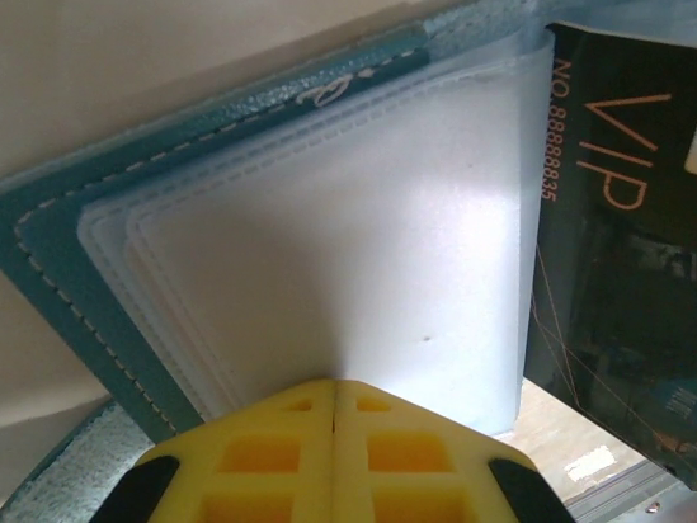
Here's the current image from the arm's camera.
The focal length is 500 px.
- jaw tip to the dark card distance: 5.9cm
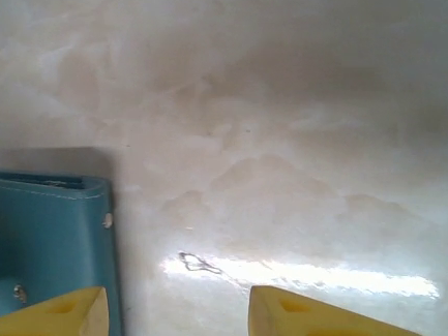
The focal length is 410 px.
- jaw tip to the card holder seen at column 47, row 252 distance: 9.5cm
